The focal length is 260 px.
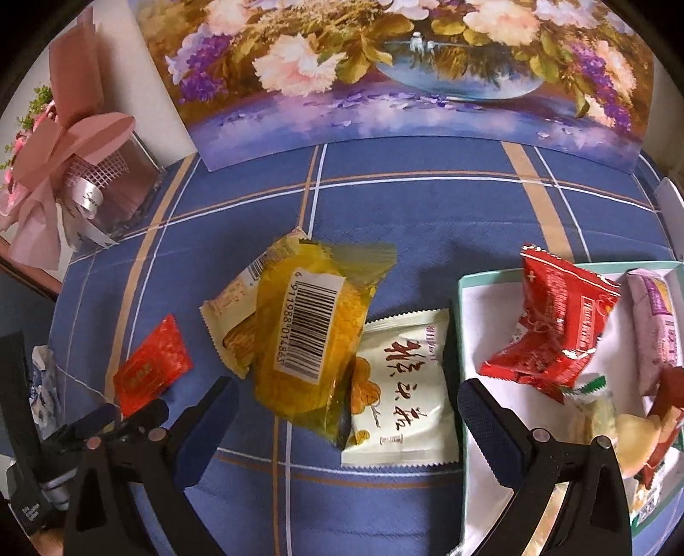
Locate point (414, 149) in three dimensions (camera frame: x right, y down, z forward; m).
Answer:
(0.066, -0.148, 0.220)

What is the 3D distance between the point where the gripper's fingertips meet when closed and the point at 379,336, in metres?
0.032

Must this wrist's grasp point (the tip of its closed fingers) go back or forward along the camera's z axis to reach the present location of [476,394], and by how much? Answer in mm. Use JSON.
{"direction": "back", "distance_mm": 41}

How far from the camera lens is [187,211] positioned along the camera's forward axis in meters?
0.260

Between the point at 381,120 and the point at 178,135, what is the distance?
31.7cm

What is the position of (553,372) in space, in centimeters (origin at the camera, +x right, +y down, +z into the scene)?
(10.4, 3.6, 9.8)

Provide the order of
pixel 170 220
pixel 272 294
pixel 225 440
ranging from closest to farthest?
pixel 272 294 < pixel 225 440 < pixel 170 220

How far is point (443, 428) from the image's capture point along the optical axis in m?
0.124

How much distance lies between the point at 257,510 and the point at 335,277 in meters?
0.169

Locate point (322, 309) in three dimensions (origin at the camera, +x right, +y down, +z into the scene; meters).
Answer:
(-0.010, 0.004, 0.113)

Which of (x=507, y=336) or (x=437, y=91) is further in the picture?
(x=437, y=91)

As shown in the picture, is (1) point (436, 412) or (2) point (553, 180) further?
(2) point (553, 180)

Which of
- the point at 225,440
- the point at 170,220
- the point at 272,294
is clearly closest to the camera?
the point at 272,294

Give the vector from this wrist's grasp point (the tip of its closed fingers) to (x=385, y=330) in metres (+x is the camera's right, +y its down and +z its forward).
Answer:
(0.023, -0.019, 0.025)

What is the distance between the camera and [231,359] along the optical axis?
155 millimetres

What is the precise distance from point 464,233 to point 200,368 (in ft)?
0.753

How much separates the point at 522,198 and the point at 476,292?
0.392 ft

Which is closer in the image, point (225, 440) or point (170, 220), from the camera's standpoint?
point (225, 440)

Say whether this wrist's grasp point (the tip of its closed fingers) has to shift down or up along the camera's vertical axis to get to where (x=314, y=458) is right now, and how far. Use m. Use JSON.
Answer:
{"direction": "down", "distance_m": 0.063}

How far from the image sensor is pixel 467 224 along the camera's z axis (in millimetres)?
180

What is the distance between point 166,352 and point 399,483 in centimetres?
20.8

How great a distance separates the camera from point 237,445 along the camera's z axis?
154 millimetres

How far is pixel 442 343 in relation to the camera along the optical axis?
14.1 centimetres

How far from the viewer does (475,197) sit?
18.8cm

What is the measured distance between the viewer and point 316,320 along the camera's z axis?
0.373 feet

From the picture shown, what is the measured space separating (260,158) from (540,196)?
299 mm

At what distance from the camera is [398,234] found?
188 mm
